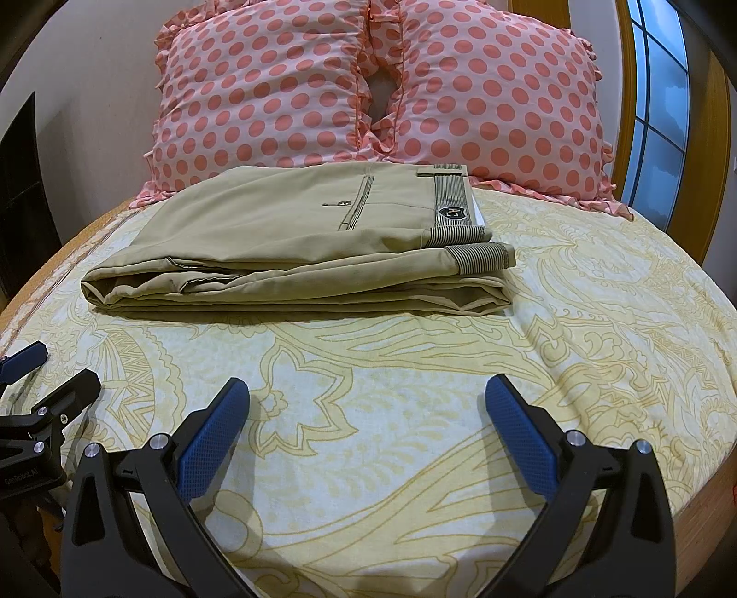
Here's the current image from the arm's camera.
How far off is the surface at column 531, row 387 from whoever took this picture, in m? 0.113 meters.
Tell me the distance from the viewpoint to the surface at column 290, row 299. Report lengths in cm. 14.6 centimeters.
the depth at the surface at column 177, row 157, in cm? 36.9 centimeters.
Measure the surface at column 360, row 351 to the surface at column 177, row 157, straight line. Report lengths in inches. 19.5 inches.
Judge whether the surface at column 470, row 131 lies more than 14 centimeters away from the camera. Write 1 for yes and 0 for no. 1
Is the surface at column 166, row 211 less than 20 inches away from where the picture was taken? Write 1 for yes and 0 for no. 1
